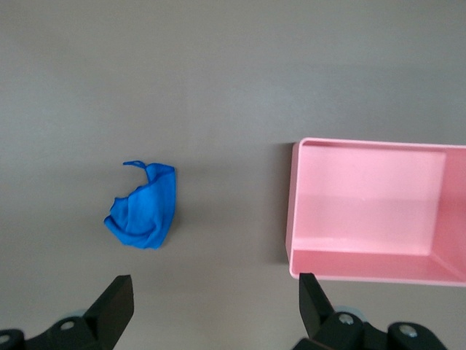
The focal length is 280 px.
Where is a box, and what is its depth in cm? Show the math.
Pixel: (377, 208)
Opposite edges: (375, 280), (382, 142)
Span in pixels = √((382 - 375)² + (280 - 142)²) = 138 px
Real span ≈ 25.9 cm
Depth = focal length · real span / span in pixels = 280 · 25.9 / 138 = 52.6 cm
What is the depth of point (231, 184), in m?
0.568
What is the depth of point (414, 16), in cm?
51.2
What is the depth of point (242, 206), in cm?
57.5
